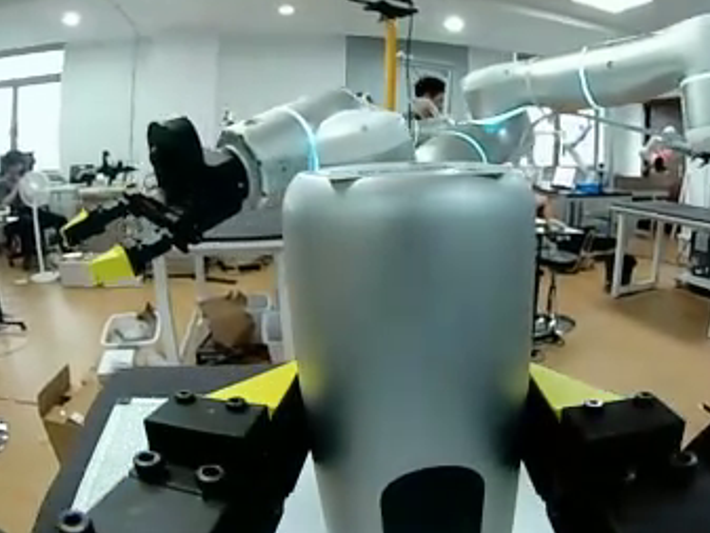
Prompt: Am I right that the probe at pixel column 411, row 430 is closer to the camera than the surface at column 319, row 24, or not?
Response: yes

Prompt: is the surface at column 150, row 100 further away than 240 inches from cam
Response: no

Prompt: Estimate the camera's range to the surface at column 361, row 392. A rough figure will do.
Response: Roughly 8 centimetres from the viewpoint.

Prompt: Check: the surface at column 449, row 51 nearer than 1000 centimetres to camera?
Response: yes

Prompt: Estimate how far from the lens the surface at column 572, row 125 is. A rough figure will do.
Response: 491 centimetres from the camera.

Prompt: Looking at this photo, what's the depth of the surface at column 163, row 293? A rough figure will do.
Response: Estimated at 167 centimetres.

